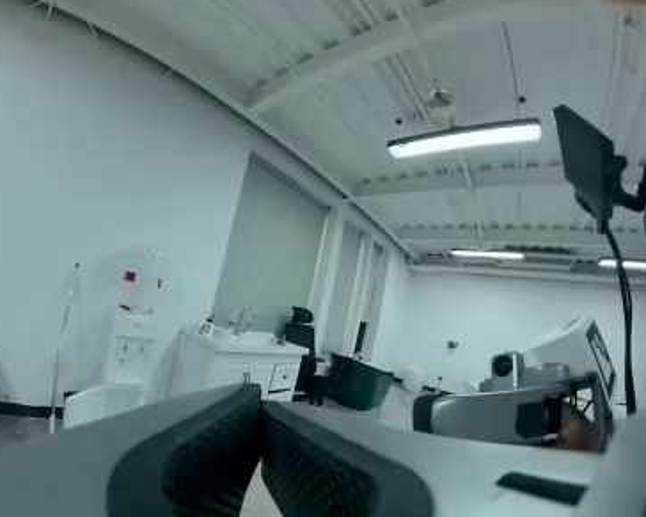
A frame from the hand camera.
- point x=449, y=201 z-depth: 382.8cm.
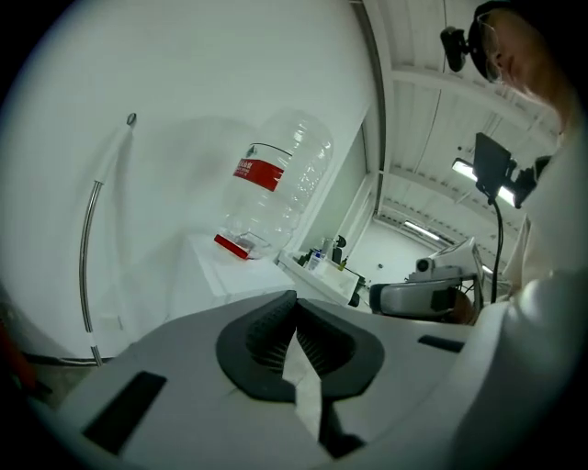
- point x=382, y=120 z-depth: 140.9cm.
